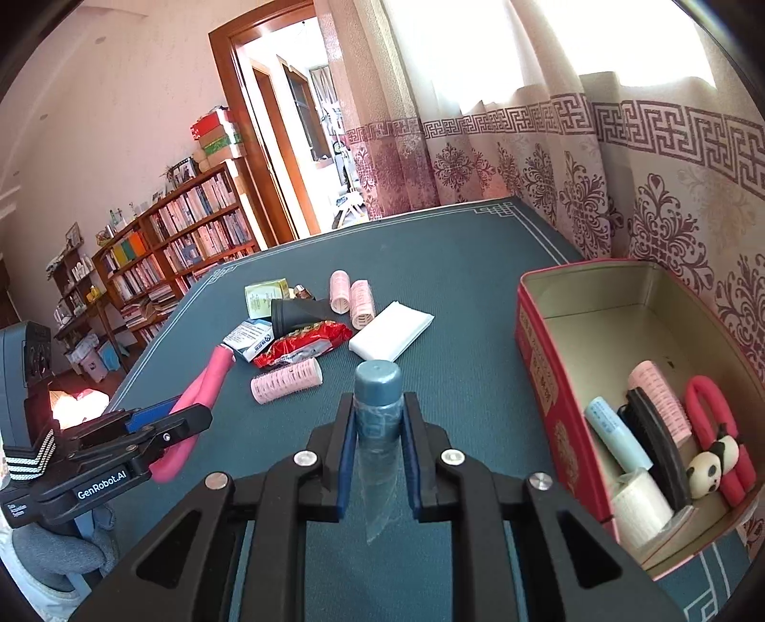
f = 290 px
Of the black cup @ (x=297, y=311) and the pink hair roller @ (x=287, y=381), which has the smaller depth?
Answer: The pink hair roller.
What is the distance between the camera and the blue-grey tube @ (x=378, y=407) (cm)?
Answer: 10.1 centimetres.
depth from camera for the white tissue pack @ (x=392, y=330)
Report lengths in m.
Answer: 0.291 metres.
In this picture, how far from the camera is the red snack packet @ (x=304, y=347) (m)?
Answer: 0.302 metres.
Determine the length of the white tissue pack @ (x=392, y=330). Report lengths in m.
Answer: 0.075 metres.
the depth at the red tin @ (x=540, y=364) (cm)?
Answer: 18.3 centimetres.
